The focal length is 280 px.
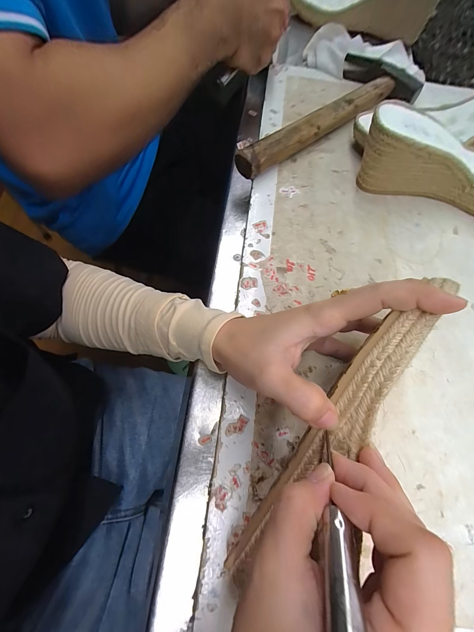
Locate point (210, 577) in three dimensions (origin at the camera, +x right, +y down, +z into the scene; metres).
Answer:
(-0.018, 0.180, 0.175)

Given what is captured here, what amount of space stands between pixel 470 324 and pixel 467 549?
0.186m

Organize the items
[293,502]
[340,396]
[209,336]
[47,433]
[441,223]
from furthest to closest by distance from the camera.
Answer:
[441,223]
[47,433]
[209,336]
[340,396]
[293,502]

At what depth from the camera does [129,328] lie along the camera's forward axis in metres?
0.240

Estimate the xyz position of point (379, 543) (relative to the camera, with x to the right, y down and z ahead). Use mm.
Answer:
(53, 85, 94)

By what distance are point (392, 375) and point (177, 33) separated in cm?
34.0

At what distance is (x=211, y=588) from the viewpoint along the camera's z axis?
0.173 meters

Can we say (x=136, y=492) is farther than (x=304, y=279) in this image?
Yes

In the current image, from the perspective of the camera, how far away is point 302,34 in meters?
0.495

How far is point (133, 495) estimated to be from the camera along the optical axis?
1.058ft

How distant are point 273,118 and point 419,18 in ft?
1.089

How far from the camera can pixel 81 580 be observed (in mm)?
276

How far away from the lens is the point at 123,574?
0.967 ft

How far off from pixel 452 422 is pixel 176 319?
0.790 ft

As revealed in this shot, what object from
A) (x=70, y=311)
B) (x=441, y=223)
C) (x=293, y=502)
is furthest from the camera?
(x=441, y=223)

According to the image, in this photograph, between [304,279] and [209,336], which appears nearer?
[209,336]

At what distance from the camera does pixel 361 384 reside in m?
0.154

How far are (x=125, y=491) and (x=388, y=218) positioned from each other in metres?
0.438

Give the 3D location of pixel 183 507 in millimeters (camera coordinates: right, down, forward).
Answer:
(-89, 327, 445)

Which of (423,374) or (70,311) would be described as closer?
(423,374)

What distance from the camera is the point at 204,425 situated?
232mm

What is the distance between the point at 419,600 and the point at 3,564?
252 mm

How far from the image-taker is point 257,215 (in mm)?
305
